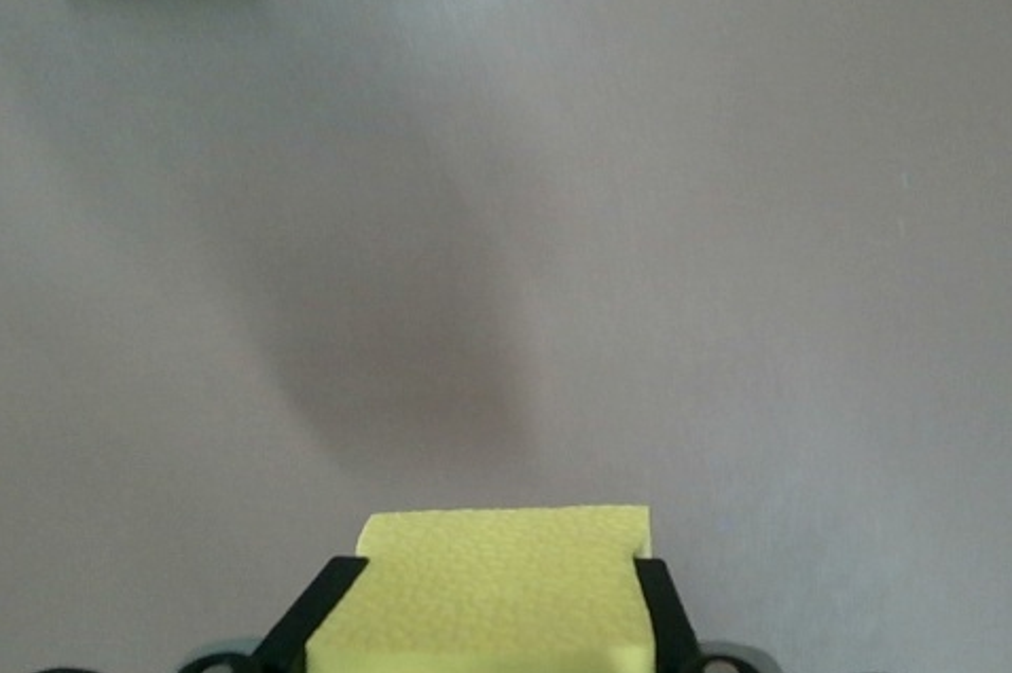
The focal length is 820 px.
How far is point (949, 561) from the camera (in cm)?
28.1
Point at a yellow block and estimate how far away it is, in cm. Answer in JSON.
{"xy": [481, 667], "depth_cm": 12.4}
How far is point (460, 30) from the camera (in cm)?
25.7
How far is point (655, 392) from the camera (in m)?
0.273
